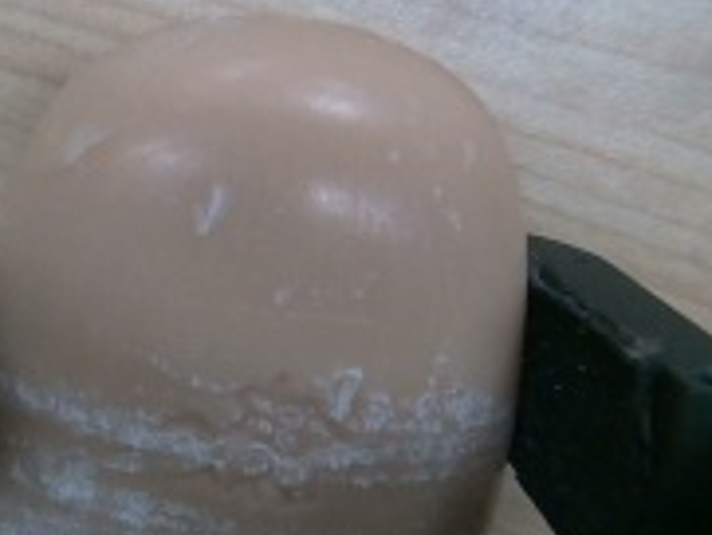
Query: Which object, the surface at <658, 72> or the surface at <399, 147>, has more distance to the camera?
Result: the surface at <658, 72>
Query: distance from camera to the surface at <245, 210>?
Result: 7.4 cm
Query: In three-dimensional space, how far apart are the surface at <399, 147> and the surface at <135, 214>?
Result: 2.4 cm
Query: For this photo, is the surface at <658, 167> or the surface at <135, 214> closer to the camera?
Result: the surface at <135, 214>
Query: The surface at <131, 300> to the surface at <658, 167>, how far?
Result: 7.2 cm
